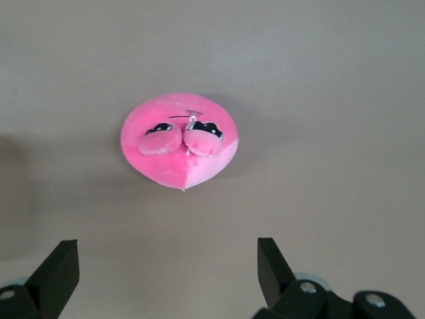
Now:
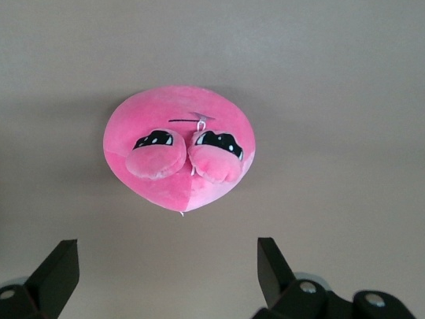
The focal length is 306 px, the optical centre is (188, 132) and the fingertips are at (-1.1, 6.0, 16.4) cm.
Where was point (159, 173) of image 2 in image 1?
[162, 149]
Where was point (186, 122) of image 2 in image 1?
[181, 117]
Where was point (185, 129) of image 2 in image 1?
[181, 122]
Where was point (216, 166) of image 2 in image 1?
[203, 143]
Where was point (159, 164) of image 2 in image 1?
[162, 142]
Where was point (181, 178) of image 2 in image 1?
[179, 158]
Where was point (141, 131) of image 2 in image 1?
[148, 125]
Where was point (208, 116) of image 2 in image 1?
[197, 112]
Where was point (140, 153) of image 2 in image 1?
[148, 137]
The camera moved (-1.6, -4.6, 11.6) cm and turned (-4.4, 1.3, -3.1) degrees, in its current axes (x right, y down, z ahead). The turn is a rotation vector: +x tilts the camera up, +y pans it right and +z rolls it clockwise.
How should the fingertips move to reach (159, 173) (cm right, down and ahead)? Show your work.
Match in image 1: (162, 149)
Lens distortion: small
With the camera's turn undone = (162, 149) rotated by (4.4, -1.3, 3.1) degrees = (155, 124)
Shift in y = 124 − 173 = -49 px
Pixels from centre = 124 − 132 = -8 px
Depth = (focal length × move down − pixels from centre × move ahead) / shift = (306 × (-4.6) − (-8) × 11.6) / (-49) = (-1407.6 − (-92.8)) / (-49) = -1314.8 / (-49) = 26.8 cm
Right of the camera = (x − centre x) × depth / focal length = (159 − 188) × 26.8 / 306 = -2.5 cm
Down from the camera = (y − centre y) × depth / focal length = (173 − 132) × 26.8 / 306 = 3.6 cm
Offset = (right, down, depth) − fingertips = (-2.5, 3.6, 26.8) − (-1.1, 6.0, 16.4) = (-1.4, -2.4, 10.4) cm
Would closing now pinch that exact spot? no
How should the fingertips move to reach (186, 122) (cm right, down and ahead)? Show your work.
Match in image 1: (181, 117)
Lens distortion: small
With the camera's turn undone = (181, 117) rotated by (4.4, -1.3, 3.1) degrees = (175, 93)
Shift in y = 93 − 122 = -29 px
Pixels from centre = 93 − 132 = -39 px
Depth = (focal length × move down − pixels from centre × move ahead) / shift = (306 × (-4.6) − (-39) × 11.6) / (-29) = (-1407.6 − (-452.4)) / (-29) = -955.2 / (-29) = 32.9 cm
Right of the camera = (x − centre x) × depth / focal length = (186 − 188) × 32.9 / 306 = -0.2 cm
Down from the camera = (y − centre y) × depth / focal length = (122 − 132) × 32.9 / 306 = -1.1 cm
Offset = (right, down, depth) − fingertips = (-0.2, -1.1, 32.9) − (-1.1, 6.0, 16.4) = (0.9, -7.1, 16.5) cm
Would closing now pinch that exact spot? no
